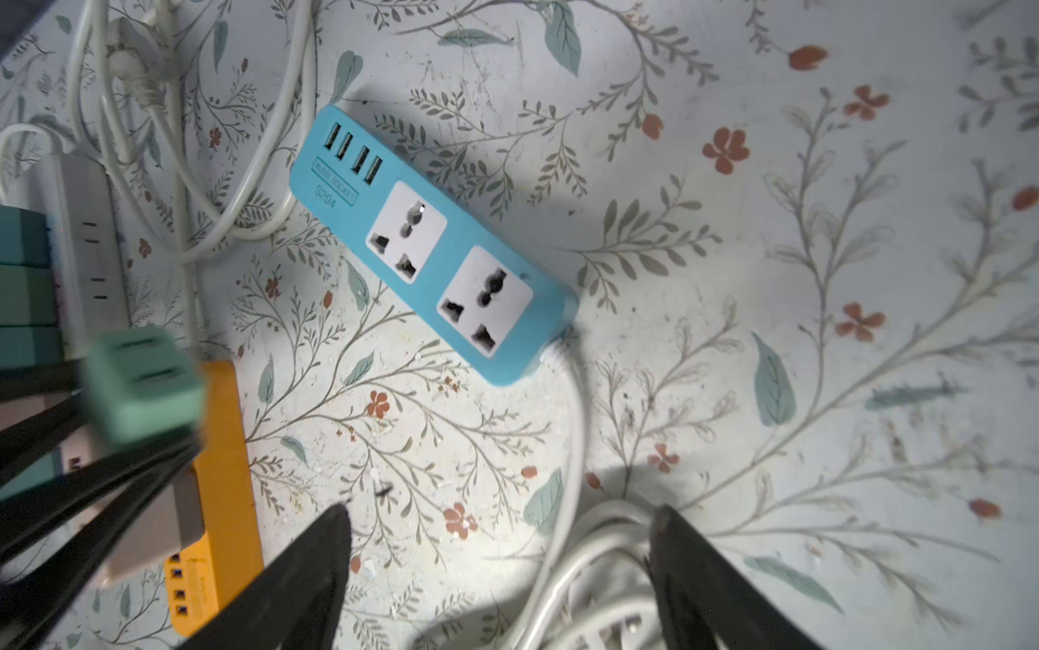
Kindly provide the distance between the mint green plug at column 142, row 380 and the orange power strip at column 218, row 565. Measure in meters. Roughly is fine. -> 0.17m
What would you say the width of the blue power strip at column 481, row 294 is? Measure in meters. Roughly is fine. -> 0.05m
